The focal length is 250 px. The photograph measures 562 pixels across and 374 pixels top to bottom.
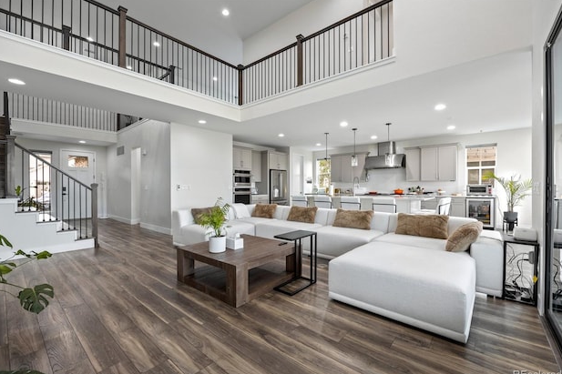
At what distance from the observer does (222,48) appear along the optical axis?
7.39 metres

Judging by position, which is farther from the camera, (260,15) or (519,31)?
(260,15)

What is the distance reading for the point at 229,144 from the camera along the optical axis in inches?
280

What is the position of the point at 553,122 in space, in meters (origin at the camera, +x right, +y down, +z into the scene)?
(2.42, -0.57, 2.25)

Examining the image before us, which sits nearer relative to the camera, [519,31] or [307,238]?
[519,31]

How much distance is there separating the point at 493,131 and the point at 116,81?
8909 mm

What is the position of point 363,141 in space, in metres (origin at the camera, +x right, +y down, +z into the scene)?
(2.78, -1.53, 8.50)

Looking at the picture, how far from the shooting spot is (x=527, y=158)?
21.6 ft

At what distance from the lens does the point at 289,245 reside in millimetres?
3270

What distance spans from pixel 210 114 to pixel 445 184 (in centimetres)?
703

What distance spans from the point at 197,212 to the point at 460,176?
7.47 meters

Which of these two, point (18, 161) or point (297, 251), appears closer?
point (297, 251)

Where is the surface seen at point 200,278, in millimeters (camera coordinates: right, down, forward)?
(-1019, 1170, 3209)

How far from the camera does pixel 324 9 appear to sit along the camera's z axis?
18.4 feet

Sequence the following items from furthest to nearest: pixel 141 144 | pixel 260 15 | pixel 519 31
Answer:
pixel 141 144
pixel 260 15
pixel 519 31

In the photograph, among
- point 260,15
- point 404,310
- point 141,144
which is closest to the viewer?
point 404,310

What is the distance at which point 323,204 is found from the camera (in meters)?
6.00

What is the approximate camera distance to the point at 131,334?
6.80 ft

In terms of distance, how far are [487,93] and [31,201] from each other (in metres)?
8.53

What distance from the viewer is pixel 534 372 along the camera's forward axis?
64.2 inches

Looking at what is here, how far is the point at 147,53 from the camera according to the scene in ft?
25.0

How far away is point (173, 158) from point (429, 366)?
5816mm

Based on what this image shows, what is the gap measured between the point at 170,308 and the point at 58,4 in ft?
23.1
